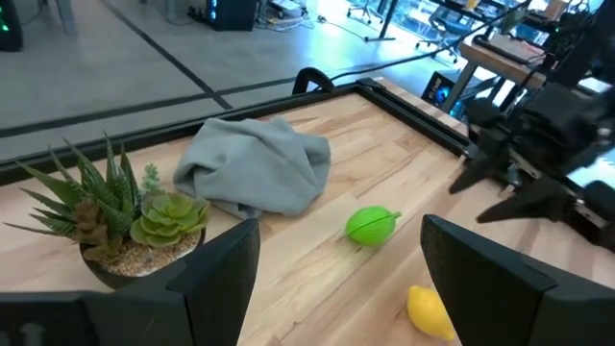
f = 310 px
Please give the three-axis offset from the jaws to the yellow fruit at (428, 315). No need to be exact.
right 11 centimetres, down 19 centimetres, forward 16 centimetres

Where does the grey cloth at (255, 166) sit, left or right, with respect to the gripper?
left

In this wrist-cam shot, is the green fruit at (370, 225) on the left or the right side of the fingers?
right

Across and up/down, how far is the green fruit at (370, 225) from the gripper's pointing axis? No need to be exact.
right 7 centimetres, down 14 centimetres

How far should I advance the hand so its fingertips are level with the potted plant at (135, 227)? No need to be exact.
14 centimetres

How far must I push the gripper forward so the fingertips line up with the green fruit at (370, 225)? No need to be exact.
26 centimetres

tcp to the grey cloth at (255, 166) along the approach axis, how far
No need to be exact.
28 centimetres

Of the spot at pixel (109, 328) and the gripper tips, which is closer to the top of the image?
the gripper tips

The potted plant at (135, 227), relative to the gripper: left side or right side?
left

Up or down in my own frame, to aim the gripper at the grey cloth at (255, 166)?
down

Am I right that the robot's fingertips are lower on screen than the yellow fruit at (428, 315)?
no

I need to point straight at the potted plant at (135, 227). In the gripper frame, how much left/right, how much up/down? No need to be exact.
left 16 centimetres, down 8 centimetres

